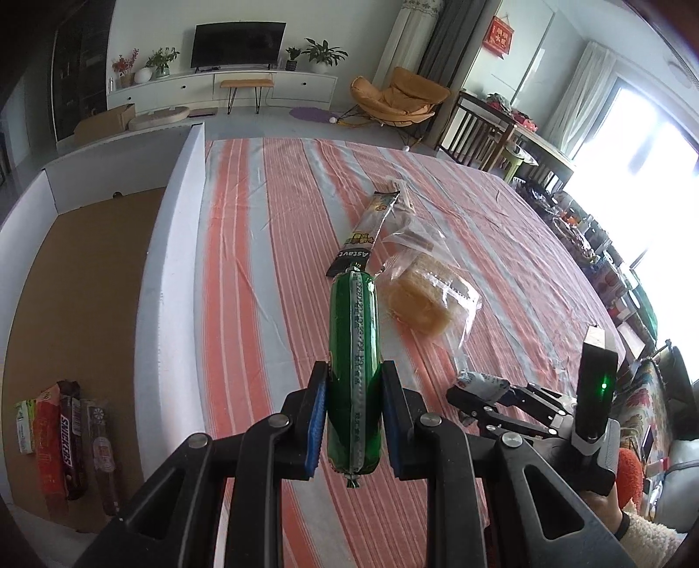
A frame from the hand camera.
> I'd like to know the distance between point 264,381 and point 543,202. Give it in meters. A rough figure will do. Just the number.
1.19
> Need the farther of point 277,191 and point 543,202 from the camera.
point 543,202
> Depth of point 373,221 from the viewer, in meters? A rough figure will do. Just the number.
0.35
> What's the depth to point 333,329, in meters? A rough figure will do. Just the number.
0.12
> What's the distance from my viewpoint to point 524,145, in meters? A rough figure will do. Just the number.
2.33
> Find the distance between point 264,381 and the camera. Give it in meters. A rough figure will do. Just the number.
0.21
